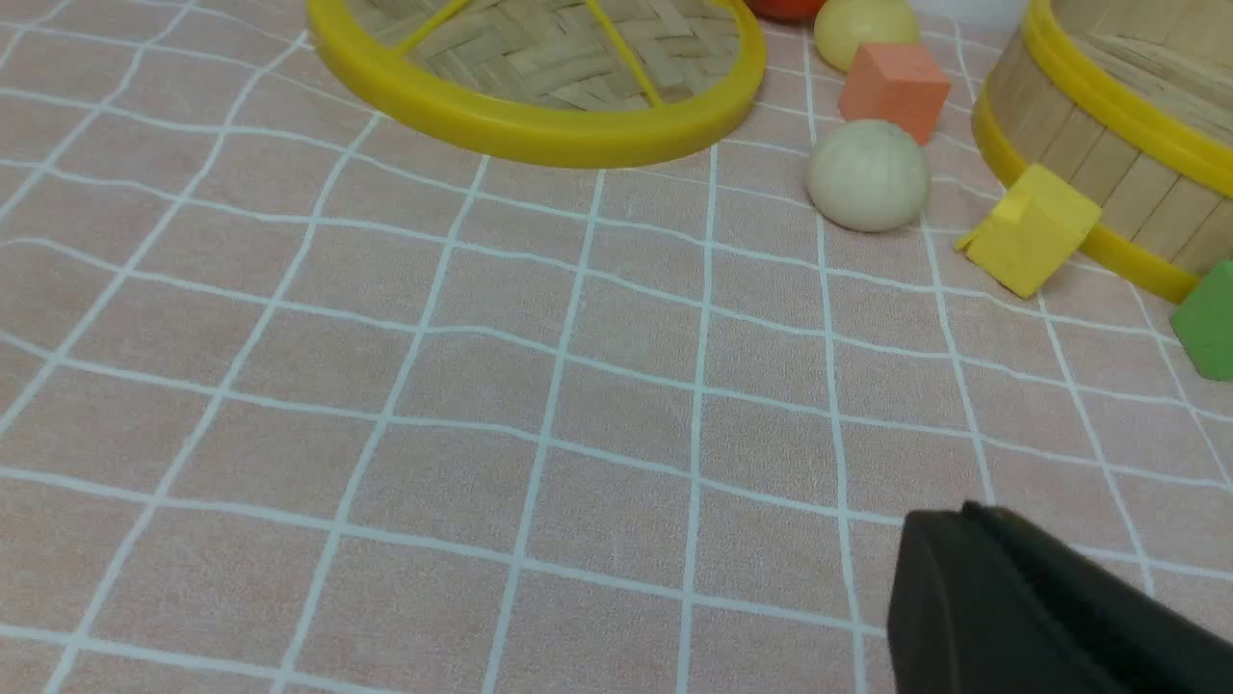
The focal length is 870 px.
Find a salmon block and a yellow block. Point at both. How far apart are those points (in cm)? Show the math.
Salmon block: pixel (893, 90), depth ≈ 40.5 cm
Yellow block: pixel (1032, 229), depth ≈ 34.8 cm
Offset across the image ≈ 8.2 cm
Depth offset = 40.5 − 34.8 = 5.7 cm
Distance = √(offset across the image² + depth offset²) = √(8.2² + 5.7²) = 10.0 cm
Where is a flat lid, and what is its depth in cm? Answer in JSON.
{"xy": [538, 135], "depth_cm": 35.4}
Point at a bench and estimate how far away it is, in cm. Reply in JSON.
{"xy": [481, 435], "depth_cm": 26.0}
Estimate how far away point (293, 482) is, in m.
0.24
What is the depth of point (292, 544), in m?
0.23
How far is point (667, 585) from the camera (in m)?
0.24
